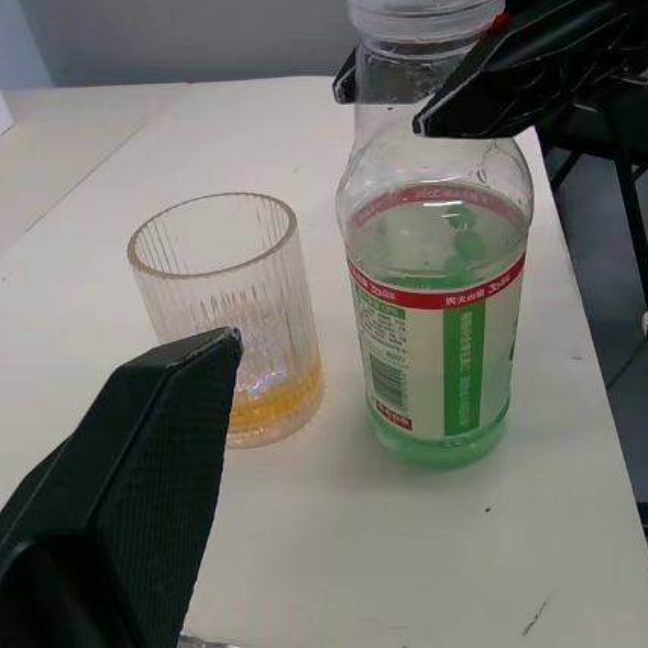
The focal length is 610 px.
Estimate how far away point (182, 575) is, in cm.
7.3
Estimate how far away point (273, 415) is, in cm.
25.7
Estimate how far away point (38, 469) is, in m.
0.064
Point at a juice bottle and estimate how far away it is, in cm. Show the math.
Location: (434, 211)
Edge pixels: (337, 193), (531, 193)
Apparent size = 531 - 337 = 194 px
Actual size ≈ 6.1 cm
Distance = focal length * actual size / apparent size = 610 * 6.1 / 194 = 19.2 cm
